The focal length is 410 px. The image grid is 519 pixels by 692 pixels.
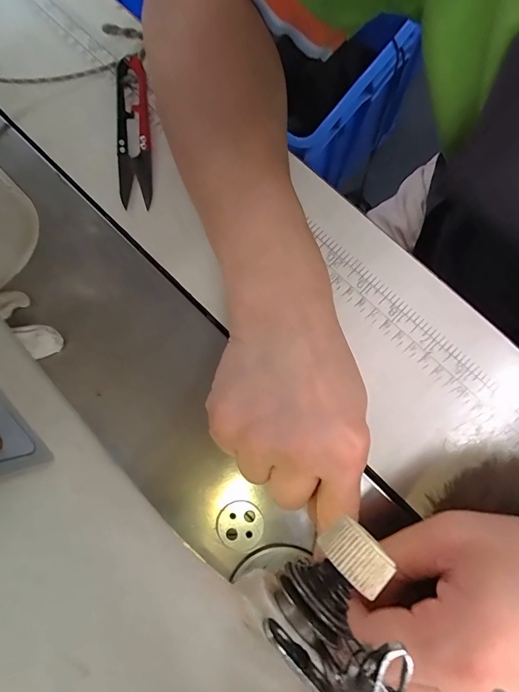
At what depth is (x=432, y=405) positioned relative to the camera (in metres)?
0.245

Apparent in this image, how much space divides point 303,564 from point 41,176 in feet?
1.052

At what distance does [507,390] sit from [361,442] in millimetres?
118

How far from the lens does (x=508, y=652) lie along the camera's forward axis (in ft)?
0.446

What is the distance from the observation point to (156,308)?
0.918 ft

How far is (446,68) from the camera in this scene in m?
0.236

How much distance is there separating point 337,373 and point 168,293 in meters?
0.136

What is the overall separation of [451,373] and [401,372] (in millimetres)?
29

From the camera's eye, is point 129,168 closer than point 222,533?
No

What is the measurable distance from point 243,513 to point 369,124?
0.850 m

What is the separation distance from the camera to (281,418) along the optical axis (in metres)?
0.186

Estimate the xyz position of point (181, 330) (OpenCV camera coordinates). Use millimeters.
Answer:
(-52, -10, 277)

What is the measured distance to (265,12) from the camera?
0.237 meters

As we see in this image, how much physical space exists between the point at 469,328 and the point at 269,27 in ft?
0.707

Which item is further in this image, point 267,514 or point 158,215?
point 158,215

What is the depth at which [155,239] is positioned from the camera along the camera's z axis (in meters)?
0.265

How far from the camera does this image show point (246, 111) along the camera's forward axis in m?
0.234

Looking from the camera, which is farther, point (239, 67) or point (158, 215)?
point (158, 215)

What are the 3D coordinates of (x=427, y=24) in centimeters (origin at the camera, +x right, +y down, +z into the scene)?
(9.1, -17.3, 22.1)

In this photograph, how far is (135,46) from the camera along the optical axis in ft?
1.032

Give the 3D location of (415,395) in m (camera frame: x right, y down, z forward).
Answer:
(0.094, 0.030, 0.247)
